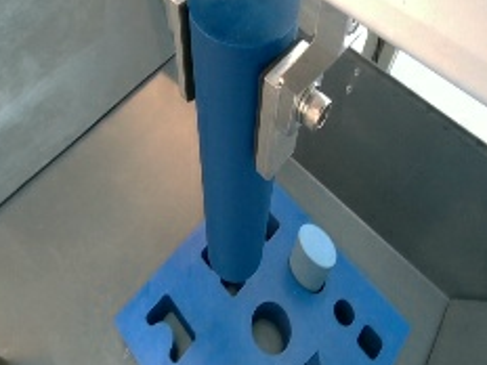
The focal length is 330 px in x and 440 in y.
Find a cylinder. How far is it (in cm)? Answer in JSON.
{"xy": [313, 256], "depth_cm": 33.2}
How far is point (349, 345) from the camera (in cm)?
34.6
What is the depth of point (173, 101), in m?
0.555
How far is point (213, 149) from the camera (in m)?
0.147
